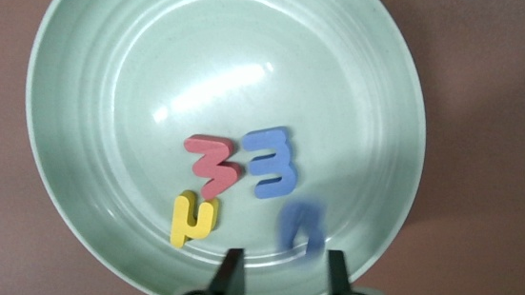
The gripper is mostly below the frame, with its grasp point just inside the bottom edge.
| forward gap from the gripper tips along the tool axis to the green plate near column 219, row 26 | 3.4 centimeters |
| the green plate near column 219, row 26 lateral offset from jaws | Left by 3.5 centimeters |
